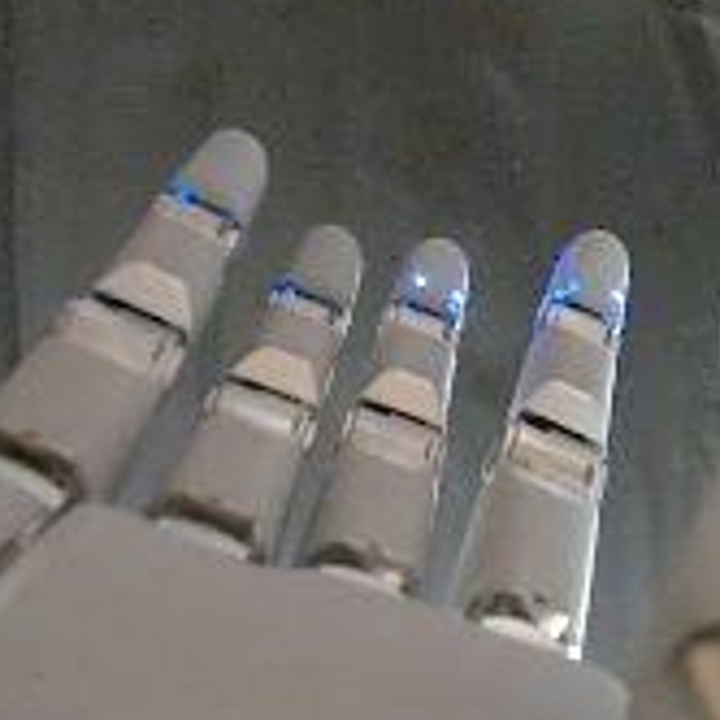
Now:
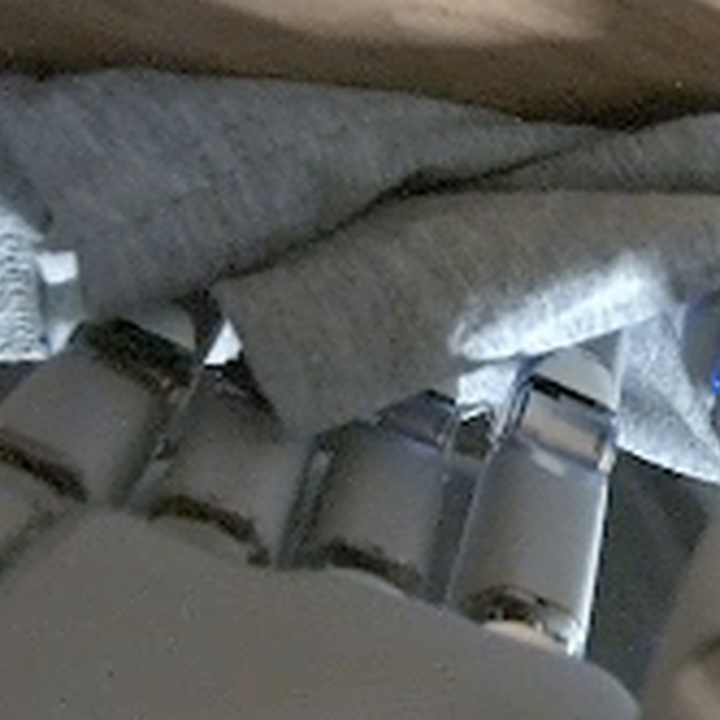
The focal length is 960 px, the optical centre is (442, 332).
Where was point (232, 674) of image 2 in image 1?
moved
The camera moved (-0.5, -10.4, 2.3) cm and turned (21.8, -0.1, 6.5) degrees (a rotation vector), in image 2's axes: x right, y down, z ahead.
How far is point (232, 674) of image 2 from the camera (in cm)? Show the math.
In image 1: it moved, so can't triangulate
Estimated depth ≈ 6.4 cm
